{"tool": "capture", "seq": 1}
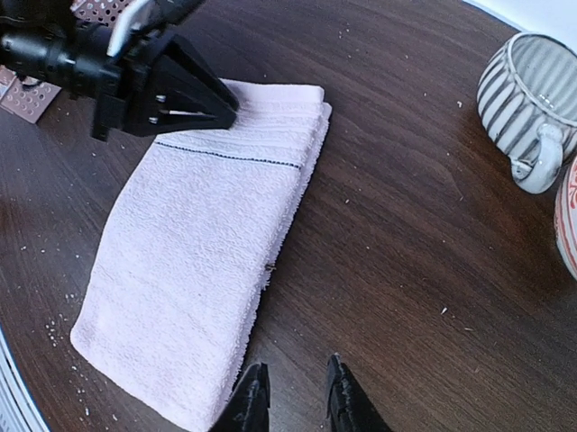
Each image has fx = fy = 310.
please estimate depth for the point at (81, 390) 0.219 metres.
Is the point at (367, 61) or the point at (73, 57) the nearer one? The point at (73, 57).
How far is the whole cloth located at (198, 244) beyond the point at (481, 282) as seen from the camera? 0.040 metres.
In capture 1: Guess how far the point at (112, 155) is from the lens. 0.286 metres.
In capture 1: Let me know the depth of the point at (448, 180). 0.212 metres.
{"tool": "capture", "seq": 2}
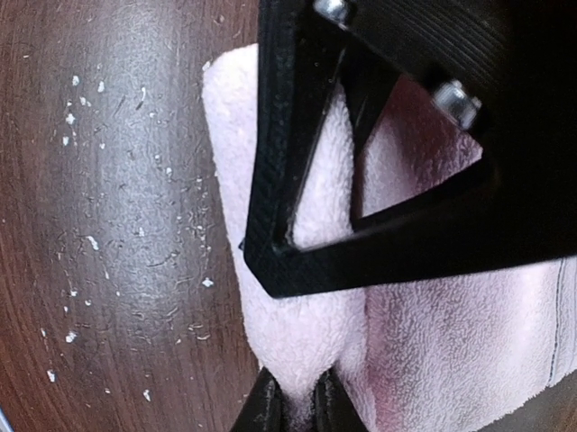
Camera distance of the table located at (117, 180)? 0.094 metres.
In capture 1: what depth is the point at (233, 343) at 0.200 metres.
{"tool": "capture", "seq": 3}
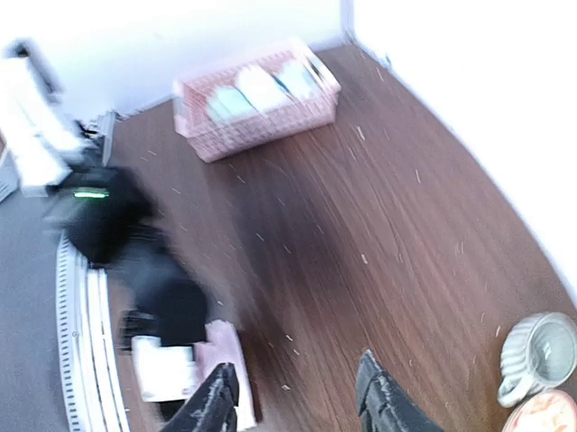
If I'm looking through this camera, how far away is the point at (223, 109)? 0.565 metres.
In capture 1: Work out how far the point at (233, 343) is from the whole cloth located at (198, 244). 0.079 metres.
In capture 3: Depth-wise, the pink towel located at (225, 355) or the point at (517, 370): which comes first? The point at (517, 370).
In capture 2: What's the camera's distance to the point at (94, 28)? 0.086 metres.
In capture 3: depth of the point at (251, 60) 0.619 metres.
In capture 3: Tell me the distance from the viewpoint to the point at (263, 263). 0.443 metres.
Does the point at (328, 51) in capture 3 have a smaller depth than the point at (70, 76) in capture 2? Nope.
